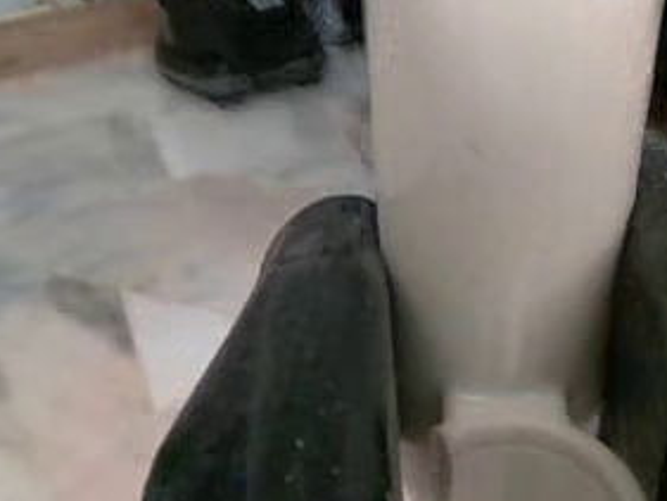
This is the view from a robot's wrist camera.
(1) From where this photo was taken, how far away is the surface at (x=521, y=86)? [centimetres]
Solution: about 6.7 centimetres
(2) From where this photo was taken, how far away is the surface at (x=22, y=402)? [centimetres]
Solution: about 118.1 centimetres
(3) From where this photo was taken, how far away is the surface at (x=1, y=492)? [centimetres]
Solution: about 107.0 centimetres
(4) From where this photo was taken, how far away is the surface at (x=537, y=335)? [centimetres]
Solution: about 7.6 centimetres
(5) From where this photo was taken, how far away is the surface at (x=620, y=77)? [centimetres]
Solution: about 6.9 centimetres
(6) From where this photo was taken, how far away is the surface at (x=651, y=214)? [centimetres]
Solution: about 7.6 centimetres
